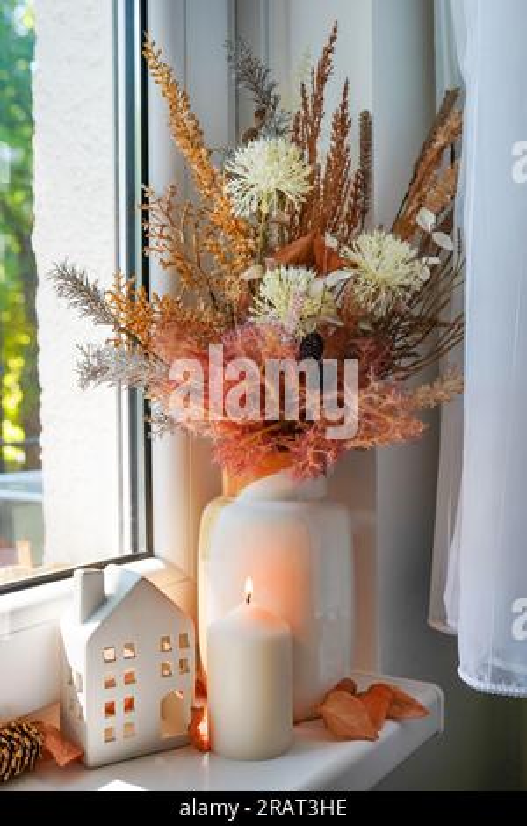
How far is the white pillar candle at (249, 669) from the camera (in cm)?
79.1
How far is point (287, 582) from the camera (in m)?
0.89
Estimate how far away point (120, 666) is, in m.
0.80
